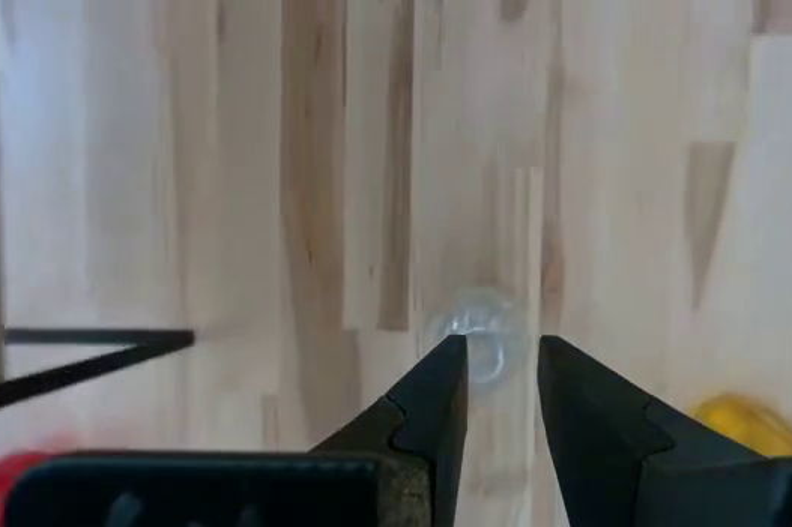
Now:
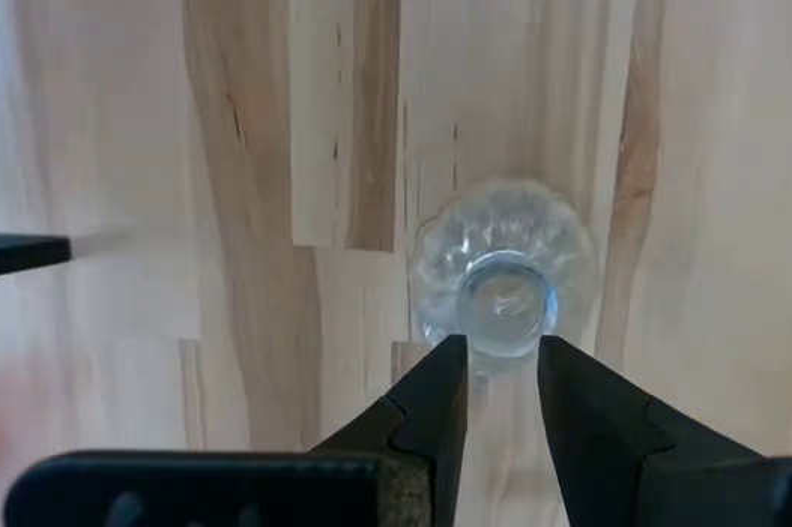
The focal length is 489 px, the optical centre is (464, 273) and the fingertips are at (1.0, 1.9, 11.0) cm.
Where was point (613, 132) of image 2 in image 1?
[536, 254]
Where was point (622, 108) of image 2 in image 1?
[541, 241]
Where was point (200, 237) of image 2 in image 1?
[282, 325]
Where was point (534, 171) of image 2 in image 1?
[491, 280]
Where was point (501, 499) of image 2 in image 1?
[482, 499]
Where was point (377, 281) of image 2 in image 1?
[397, 351]
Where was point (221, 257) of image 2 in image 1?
[295, 337]
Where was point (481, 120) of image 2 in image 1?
[458, 248]
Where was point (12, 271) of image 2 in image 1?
[154, 355]
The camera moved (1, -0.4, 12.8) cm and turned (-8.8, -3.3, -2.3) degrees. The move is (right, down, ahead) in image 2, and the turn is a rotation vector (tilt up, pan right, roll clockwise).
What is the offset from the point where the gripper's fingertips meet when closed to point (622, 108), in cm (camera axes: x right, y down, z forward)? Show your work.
Match in image 1: (541, 241)
Lens distortion: small
Corrected for the turn = (541, 241) rotated by (8.8, 3.3, 2.3) degrees = (575, 167)
Shift in y = 167 - 108 = 59 px
Pixels from centre = 167 - 273 = -106 px
Depth = (focal length · move down - pixels from centre · move ahead) / shift = (489 · (-0.4) - (-106) · 12.8) / 59 = (-195.6 - (-1356.8)) / 59 = 1161.2 / 59 = 19.7 cm
Right of the camera = (x - centre x) · depth / focal length = (622 - 464) · 19.7 / 489 = 6.4 cm
Down from the camera = (y - centre y) · depth / focal length = (108 - 273) · 19.7 / 489 = -6.6 cm
From the fingertips = (right, down, depth) - fingertips = (6.4, -6.6, 19.7) - (1.0, 1.9, 11.0) = (5.4, -8.5, 8.7) cm
If I closed now, would that point be between the fingertips? no
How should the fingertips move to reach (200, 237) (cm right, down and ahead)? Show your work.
Match in image 1: (282, 325)
Lens distortion: small
Corrected for the turn = (282, 325) rotated by (8.8, 3.3, 2.3) degrees = (314, 243)
Shift in x = 314 - 200 = 114 px
Pixels from centre = 314 - 464 = -150 px
Depth = (focal length · move right - pixels from centre · move ahead) / shift = (489 · 1 - (-150) · 12.8) / 114 = (489 - (-1920)) / 114 = 2409 / 114 = 21.1 cm
Right of the camera = (x - centre x) · depth / focal length = (200 - 464) · 21.1 / 489 = -11.4 cm
Down from the camera = (y - centre y) · depth / focal length = (237 - 273) · 21.1 / 489 = -1.6 cm
From the fingertips = (right, down, depth) - fingertips = (-11.4, -1.6, 21.1) - (1.0, 1.9, 11.0) = (-12.4, -3.5, 10.1) cm
If I closed now, would that point be between the fingertips? no
